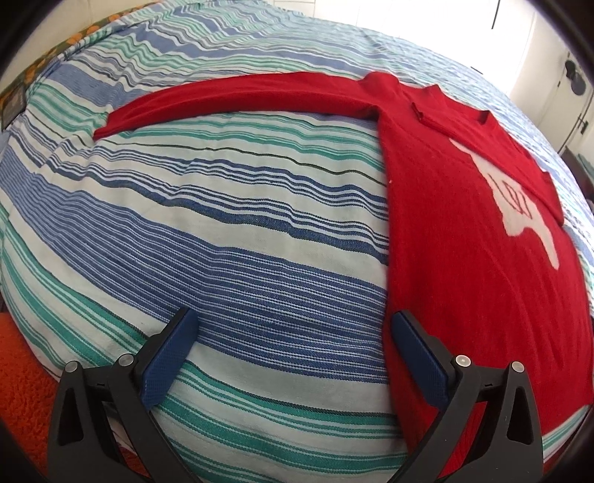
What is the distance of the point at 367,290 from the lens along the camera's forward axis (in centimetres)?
10.2

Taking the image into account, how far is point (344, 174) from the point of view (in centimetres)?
14.4

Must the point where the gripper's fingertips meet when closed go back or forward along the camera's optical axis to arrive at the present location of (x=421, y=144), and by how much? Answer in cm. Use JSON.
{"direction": "forward", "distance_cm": 4.0}

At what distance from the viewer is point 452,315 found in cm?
9.4

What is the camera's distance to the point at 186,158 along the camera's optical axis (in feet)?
0.48

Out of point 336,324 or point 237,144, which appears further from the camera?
point 237,144

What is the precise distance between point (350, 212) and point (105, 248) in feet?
0.47

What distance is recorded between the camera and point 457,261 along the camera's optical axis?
0.365ft

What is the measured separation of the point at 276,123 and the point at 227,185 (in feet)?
0.27

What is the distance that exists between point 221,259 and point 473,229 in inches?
6.25

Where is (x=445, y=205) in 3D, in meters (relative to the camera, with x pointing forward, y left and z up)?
(0.133, -0.102, 0.028)

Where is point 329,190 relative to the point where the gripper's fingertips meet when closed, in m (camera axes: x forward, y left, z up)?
(0.005, -0.020, 0.068)

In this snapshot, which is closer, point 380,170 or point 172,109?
point 380,170

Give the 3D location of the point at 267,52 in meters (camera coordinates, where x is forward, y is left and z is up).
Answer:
(0.306, 0.052, 0.347)

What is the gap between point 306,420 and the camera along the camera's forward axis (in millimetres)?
70

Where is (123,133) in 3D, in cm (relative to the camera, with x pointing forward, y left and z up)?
(17.1, 18.1, 11.7)

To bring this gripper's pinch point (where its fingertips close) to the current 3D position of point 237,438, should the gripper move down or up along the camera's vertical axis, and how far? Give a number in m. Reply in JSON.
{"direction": "down", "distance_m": 0.038}

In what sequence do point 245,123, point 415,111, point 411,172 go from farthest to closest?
point 415,111 → point 245,123 → point 411,172

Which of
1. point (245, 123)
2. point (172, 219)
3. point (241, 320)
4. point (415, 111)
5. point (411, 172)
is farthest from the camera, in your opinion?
point (415, 111)

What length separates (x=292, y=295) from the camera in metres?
0.10

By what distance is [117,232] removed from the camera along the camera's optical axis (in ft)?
0.35

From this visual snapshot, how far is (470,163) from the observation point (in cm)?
17.2

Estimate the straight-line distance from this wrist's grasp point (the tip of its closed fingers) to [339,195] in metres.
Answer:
0.07

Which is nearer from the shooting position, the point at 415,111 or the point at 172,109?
the point at 172,109

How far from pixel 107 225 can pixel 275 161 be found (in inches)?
4.70

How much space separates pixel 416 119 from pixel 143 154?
273mm

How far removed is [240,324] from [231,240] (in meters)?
0.04
